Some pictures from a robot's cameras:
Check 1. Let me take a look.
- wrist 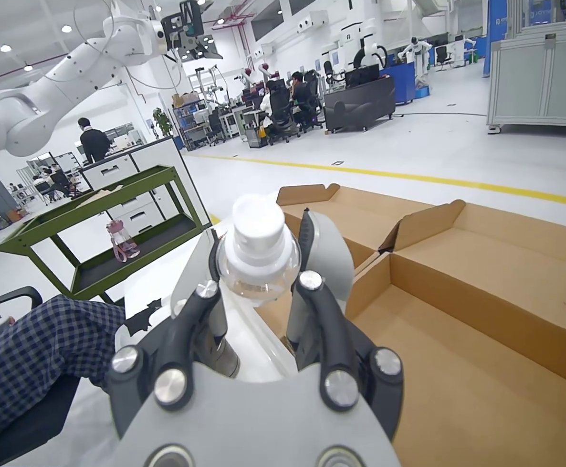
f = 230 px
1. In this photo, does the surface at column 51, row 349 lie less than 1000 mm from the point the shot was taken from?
yes
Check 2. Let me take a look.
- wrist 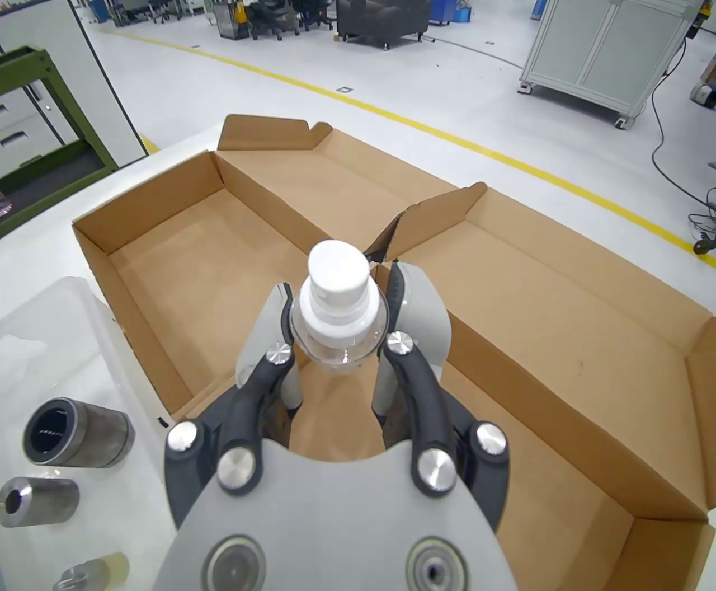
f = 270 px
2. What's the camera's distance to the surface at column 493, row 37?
approx. 3467 mm
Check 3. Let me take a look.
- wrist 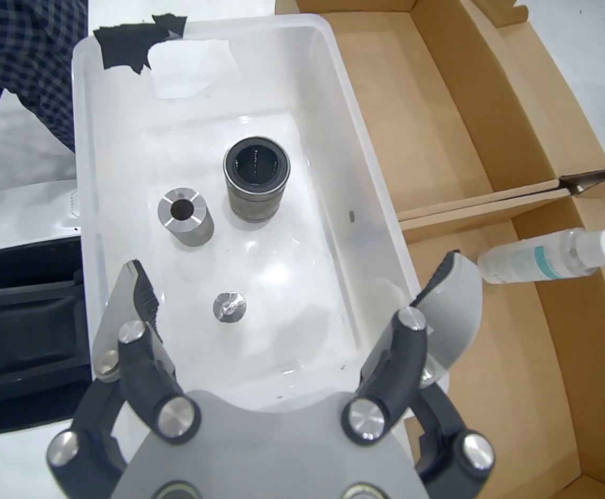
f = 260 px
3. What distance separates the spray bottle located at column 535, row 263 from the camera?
approx. 226 mm
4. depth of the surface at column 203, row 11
approx. 297 mm
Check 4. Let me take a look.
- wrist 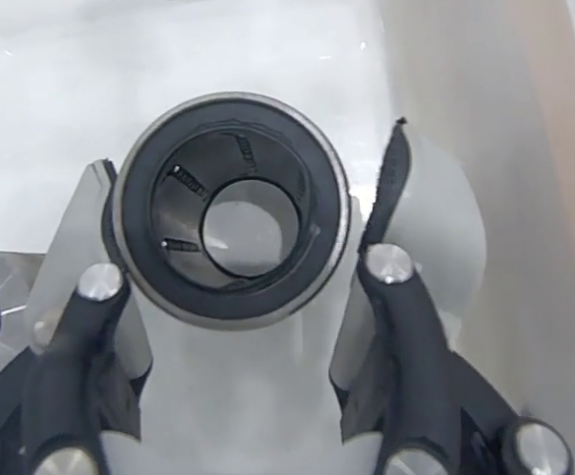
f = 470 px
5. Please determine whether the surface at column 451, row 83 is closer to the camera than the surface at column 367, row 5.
yes
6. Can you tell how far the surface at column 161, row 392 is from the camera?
approx. 173 mm
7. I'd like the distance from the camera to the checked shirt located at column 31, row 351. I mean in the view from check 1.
approx. 460 mm
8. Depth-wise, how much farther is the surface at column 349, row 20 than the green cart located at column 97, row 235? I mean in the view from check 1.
approx. 2452 mm
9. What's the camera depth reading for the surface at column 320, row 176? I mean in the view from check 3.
approx. 271 mm
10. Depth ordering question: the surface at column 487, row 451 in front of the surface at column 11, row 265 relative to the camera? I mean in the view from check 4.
yes
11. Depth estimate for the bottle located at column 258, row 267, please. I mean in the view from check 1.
approx. 91 mm
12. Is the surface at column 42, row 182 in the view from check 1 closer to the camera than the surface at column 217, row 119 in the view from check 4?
no
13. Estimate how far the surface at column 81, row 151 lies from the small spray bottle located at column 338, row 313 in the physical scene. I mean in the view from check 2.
approx. 1364 mm
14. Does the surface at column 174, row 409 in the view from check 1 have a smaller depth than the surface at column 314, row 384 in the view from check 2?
yes
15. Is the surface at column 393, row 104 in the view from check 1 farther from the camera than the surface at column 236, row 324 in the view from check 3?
yes
